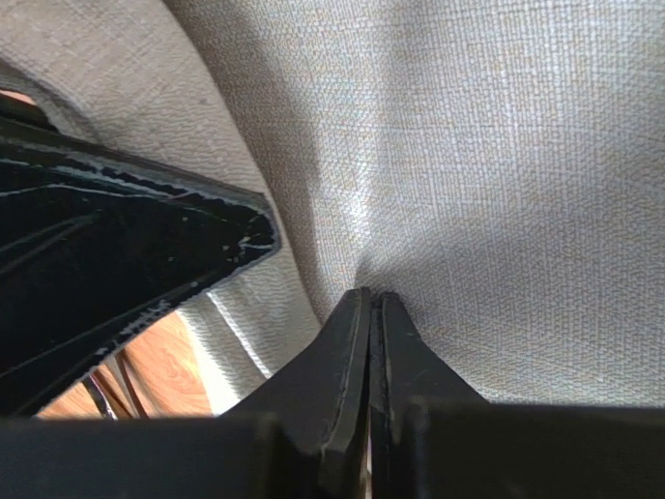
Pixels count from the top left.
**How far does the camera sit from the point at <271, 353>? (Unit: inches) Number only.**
6.5

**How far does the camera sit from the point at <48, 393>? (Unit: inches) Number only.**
4.5

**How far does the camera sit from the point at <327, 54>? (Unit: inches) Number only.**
4.7

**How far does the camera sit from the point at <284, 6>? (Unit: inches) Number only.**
4.7

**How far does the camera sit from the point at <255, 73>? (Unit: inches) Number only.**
5.2

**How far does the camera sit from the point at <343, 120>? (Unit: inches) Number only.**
5.0

